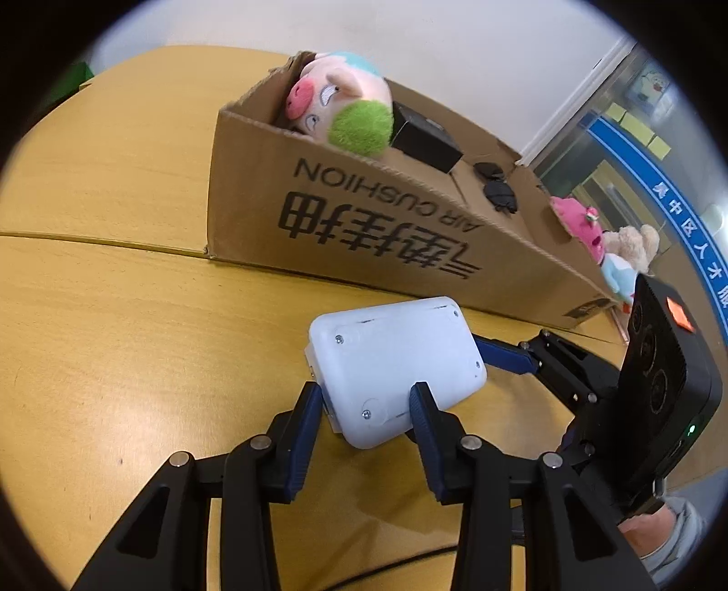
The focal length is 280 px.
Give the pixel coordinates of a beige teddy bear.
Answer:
(610, 241)

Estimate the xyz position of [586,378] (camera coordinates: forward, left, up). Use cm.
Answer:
(13.7, -14.2, -4.1)

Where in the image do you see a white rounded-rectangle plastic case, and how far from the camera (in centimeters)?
[395, 364], 13.3 centimeters

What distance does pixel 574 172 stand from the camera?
751 mm

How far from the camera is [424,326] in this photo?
149 millimetres

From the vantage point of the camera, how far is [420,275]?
0.577ft

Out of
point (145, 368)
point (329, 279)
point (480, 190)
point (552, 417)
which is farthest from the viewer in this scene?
point (480, 190)

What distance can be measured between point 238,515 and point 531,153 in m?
1.245

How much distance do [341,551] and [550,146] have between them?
126.3cm

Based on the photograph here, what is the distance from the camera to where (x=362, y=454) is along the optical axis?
0.433ft

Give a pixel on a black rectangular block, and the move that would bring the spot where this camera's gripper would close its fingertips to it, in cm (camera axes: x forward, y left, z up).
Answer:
(426, 141), offset (18.3, -7.8, 26.2)

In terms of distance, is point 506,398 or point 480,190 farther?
point 480,190

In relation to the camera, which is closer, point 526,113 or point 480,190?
point 480,190

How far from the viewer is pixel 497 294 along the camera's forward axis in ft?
0.678

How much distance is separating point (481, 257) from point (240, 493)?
0.166 m

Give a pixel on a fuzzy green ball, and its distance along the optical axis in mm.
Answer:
[362, 129], 199 mm

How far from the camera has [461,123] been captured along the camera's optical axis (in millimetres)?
376

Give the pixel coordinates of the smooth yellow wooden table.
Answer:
[114, 341]

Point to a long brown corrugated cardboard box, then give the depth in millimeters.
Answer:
[364, 227], 134 millimeters

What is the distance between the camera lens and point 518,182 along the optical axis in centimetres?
44.2

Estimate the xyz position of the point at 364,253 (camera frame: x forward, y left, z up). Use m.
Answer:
(0.152, 0.001, 0.034)

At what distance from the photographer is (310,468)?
0.389 feet

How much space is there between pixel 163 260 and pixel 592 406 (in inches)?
10.45
